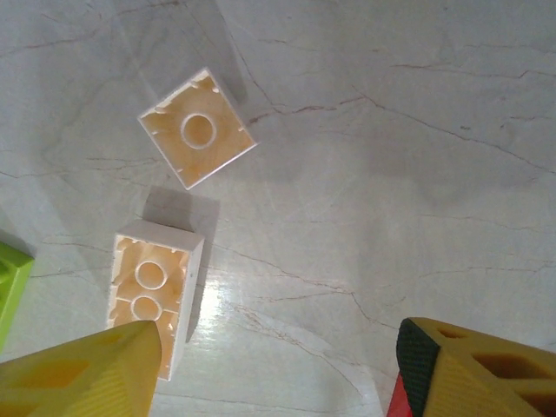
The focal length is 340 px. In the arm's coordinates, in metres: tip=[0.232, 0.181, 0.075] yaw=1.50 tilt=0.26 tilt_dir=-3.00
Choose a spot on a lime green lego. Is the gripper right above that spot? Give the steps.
Lime green lego: at (16, 264)
Spot straight below the gripper: (286, 257)
Offset right in the image ≈ -0.125 m
Offset up in the image ≈ -0.002 m
Image right, in the arm's axes = (cos(yaw), sin(yaw)) = (cos(1.50), sin(1.50)) = (0.071, 0.997)
Image up, in the arm's axes = (-sin(yaw), cos(yaw)) = (-0.997, 0.071)
Move = offset right * image right + offset up * image up = -0.125 * (0.071, 0.997) + (-0.002) * (-0.997, 0.071) = (-0.007, -0.125) m
Goal = tip + move = (0.232, 0.181) + (-0.007, -0.125) = (0.225, 0.056) m
Length of the move = sqrt((-0.007)^2 + (-0.125)^2) = 0.125 m
Lined up (within 0.02 m)? 0.125 >= 0.02, so no
